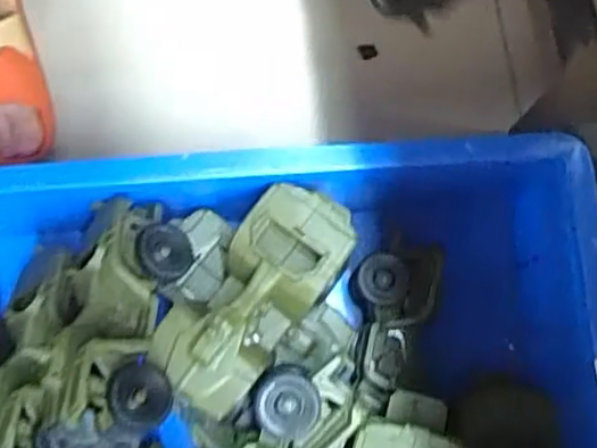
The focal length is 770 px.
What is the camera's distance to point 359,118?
2.317 feet

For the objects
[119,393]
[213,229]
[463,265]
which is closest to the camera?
[119,393]

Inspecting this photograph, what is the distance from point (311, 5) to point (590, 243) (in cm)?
34.9

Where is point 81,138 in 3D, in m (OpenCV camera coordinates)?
(-0.201, -0.079, 0.706)

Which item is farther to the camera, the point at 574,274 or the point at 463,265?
the point at 463,265

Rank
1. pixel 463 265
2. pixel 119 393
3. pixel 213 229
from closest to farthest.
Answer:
pixel 119 393 < pixel 213 229 < pixel 463 265

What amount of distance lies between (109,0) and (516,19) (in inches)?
15.40

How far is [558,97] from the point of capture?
0.594 meters

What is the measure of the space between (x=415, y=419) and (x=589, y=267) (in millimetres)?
168

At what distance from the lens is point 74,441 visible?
496mm

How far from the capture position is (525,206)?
634mm

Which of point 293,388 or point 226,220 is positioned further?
point 226,220

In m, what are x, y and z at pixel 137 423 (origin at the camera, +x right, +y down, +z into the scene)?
(-0.105, 0.130, 0.498)

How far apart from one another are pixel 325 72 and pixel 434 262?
0.720ft

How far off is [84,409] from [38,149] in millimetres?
284

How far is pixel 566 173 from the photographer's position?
568 millimetres

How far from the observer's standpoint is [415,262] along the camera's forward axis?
61.6 centimetres

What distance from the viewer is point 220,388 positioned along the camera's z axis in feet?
1.745

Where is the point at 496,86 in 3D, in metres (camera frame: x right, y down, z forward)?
(0.186, -0.129, 0.725)

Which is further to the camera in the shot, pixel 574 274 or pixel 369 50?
pixel 369 50

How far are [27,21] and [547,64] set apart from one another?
465 millimetres

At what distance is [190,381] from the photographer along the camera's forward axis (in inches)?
20.84

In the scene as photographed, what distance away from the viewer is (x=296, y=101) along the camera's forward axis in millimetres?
713
